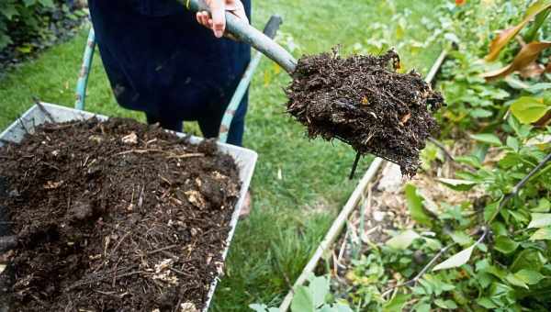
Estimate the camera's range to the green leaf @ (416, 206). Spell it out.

One hundred seventeen centimetres

